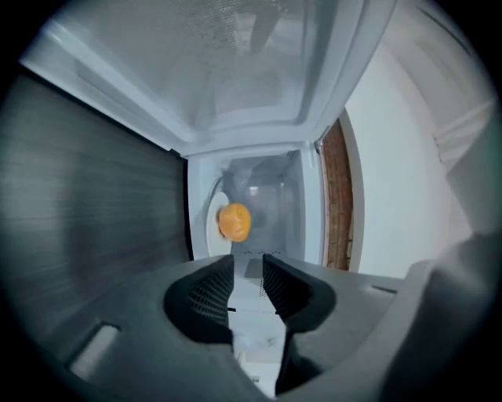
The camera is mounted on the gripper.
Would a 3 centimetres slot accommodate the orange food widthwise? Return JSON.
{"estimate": false}

